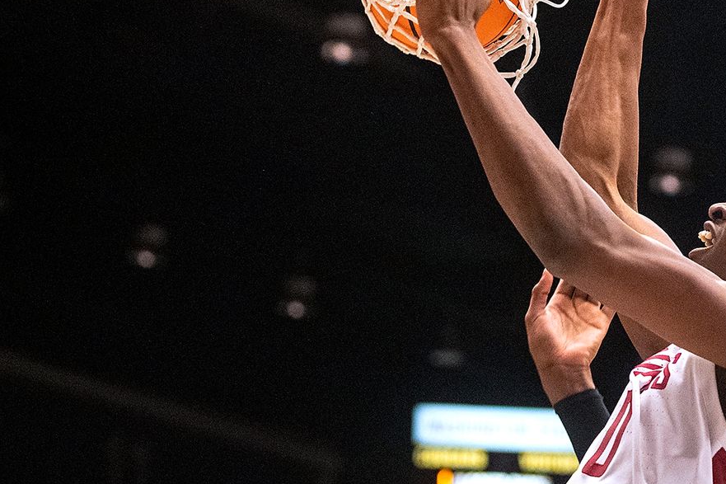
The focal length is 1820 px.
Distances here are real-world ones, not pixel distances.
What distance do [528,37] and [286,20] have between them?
8.05 metres

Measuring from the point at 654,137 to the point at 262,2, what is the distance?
95.9 inches

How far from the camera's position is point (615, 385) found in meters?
12.8

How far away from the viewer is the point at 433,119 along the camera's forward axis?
37.9 feet

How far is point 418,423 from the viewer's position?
464 inches

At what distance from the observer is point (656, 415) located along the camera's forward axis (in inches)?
95.4

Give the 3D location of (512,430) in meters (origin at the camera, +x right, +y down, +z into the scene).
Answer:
(0.94, 1.20, 11.48)

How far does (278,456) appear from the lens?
1728 centimetres

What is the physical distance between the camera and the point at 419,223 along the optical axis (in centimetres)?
1346

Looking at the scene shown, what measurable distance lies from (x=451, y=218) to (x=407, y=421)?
175cm

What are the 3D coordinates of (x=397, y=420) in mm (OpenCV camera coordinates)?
(288, 1503, 15304)

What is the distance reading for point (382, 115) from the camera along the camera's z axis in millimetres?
11770

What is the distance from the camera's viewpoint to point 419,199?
12952 millimetres

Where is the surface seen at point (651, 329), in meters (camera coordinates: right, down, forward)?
(0.37, 0.11, 2.32)

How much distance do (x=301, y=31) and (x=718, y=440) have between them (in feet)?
29.4

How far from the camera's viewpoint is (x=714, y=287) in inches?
89.6

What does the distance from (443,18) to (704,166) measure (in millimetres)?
8632

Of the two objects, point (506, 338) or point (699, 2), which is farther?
point (506, 338)

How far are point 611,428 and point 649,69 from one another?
7682 mm
